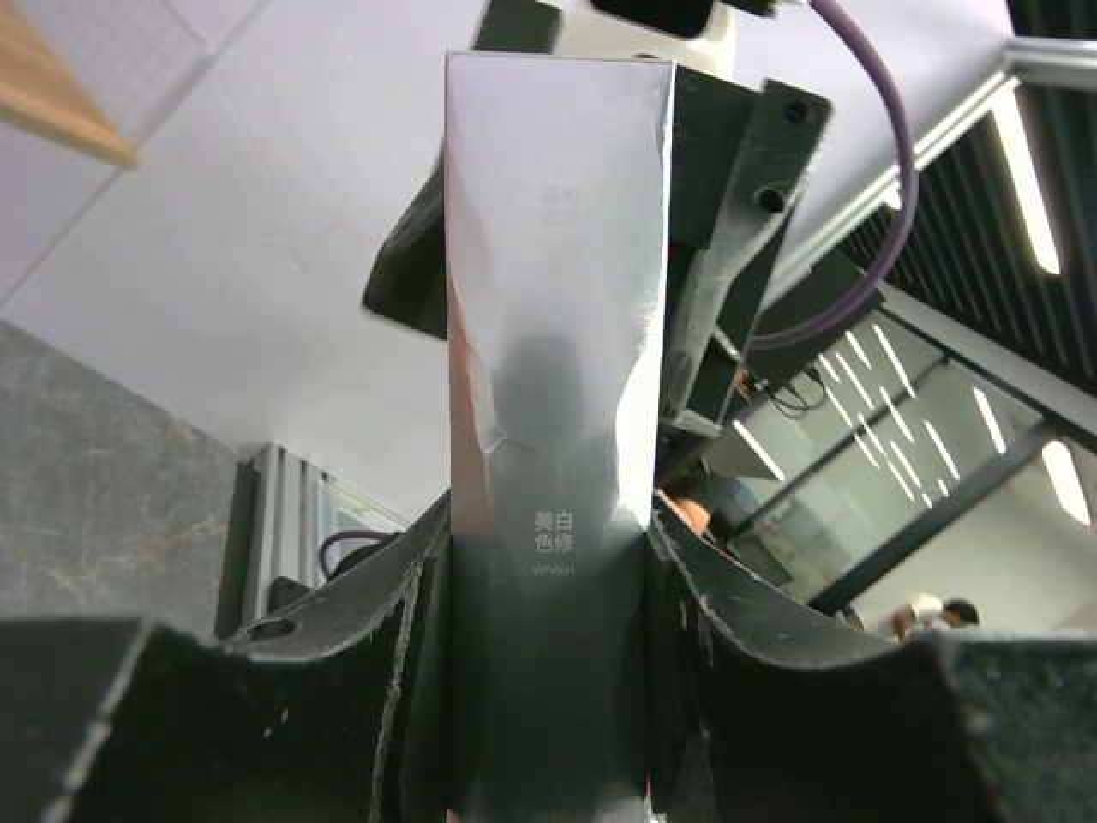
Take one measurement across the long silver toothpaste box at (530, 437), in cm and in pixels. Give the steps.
Actual size ≈ 3.2 cm
Opposite edges: (450, 436), (653, 441)
Size in pixels = √((653 − 450)² + (441 − 436)²) = 203 px
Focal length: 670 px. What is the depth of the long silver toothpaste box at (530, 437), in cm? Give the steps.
Distance from the camera = focal length × actual size ÷ size in pixels = 670 × 3.2 ÷ 203 = 10.6 cm
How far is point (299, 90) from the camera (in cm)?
58.4
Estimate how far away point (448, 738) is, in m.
0.099
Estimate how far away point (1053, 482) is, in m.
3.673
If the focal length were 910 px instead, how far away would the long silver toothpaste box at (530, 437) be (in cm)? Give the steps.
Distance from the camera = focal length × actual size ÷ size in pixels = 910 × 3.2 ÷ 203 = 14.3 cm
